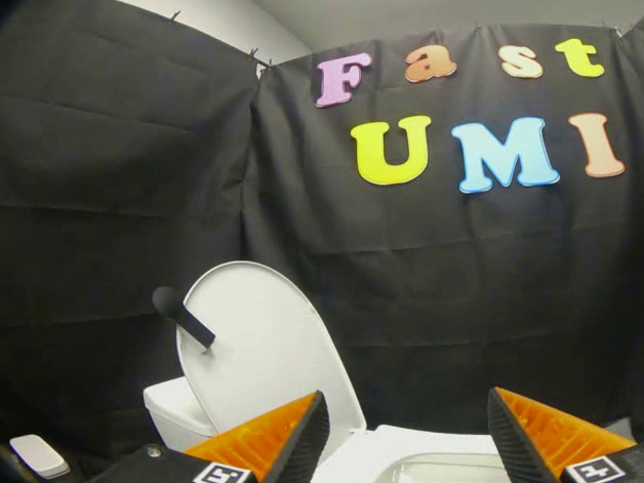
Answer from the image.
Query: Judging by depth only, is pixel [643, 337] nearer to the viewer than the tank? (Y/N)
Result: N
Query: At which pixel can you see the short black handle, and how far away, in mm?
Result: [182, 317], 387 millimetres
